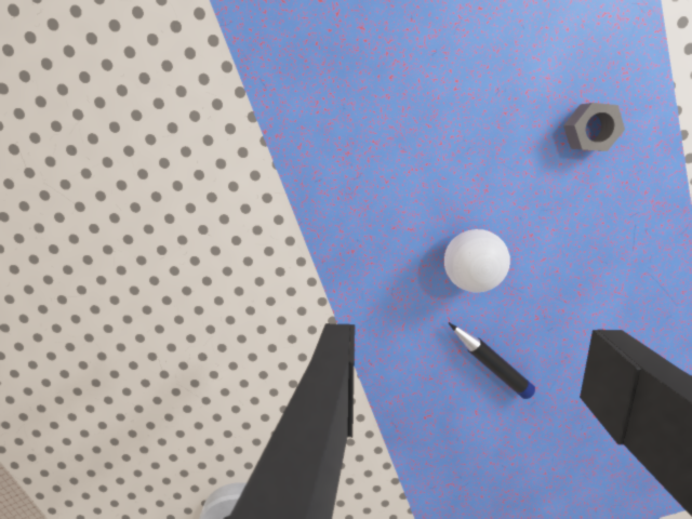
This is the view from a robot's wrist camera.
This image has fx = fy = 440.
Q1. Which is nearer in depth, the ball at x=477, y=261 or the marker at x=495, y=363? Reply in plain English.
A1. Checking the ball at x=477, y=261 against the marker at x=495, y=363, the one with less depth is the ball.

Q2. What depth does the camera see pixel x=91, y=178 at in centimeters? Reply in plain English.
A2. The estimated depth of pixel x=91, y=178 from the camera is 40.5 cm.

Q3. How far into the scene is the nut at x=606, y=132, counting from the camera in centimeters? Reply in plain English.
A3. From the look of it, the nut at x=606, y=132 is 39.0 cm from the camera.

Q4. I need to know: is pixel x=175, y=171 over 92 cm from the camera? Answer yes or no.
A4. No

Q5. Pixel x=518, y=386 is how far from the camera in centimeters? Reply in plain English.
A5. The camera sees pixel x=518, y=386 at a depth of 44.8 cm.

